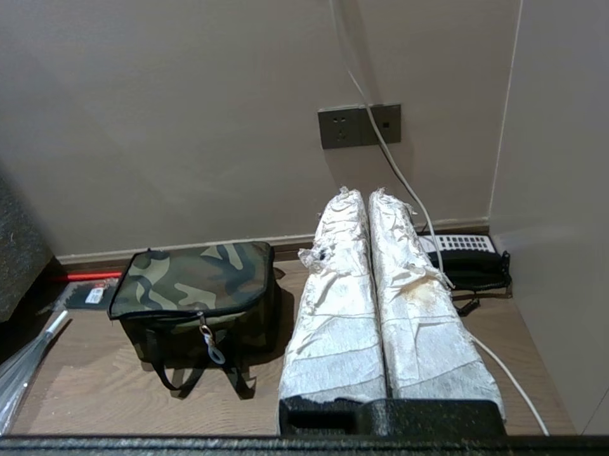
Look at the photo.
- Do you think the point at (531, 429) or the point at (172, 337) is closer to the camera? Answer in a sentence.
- Between the point at (531, 429) and the point at (172, 337), the one more in the foreground is the point at (531, 429).
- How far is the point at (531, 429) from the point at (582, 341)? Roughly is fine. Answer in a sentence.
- The point at (531, 429) and the point at (582, 341) are 183 mm apart.
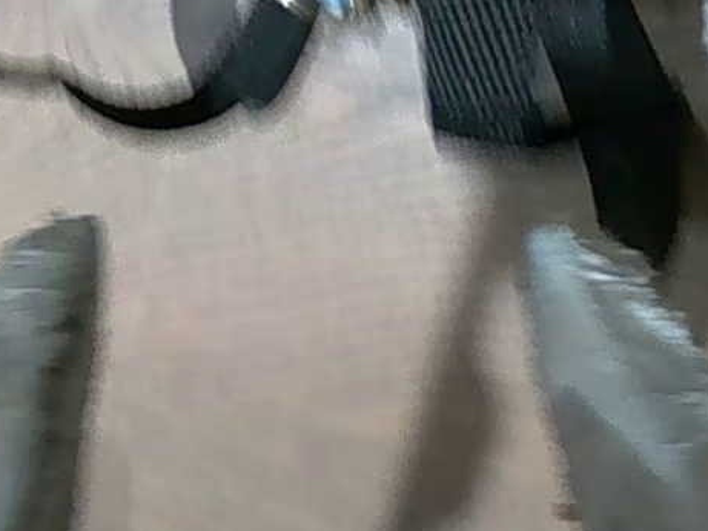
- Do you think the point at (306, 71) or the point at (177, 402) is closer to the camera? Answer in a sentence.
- Between the point at (306, 71) and the point at (177, 402), the one more in the foreground is the point at (306, 71).
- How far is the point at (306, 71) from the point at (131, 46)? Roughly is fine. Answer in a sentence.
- The point at (306, 71) and the point at (131, 46) are 68 mm apart.
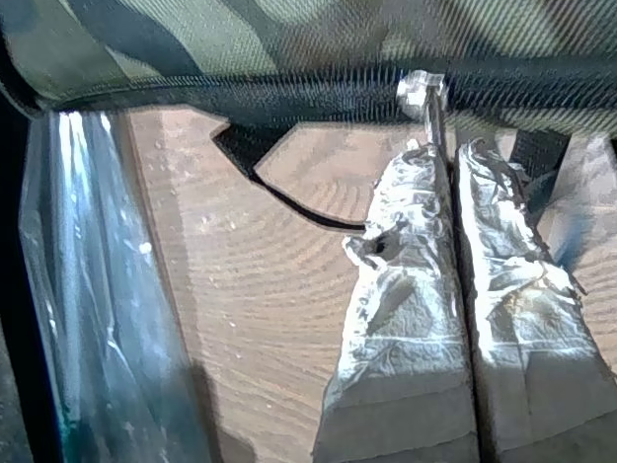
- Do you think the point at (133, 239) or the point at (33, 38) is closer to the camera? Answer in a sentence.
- Between the point at (133, 239) and the point at (33, 38), the one more in the foreground is the point at (33, 38).
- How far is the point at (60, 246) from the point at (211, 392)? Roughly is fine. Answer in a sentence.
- The point at (60, 246) and the point at (211, 392) are 174 mm apart.
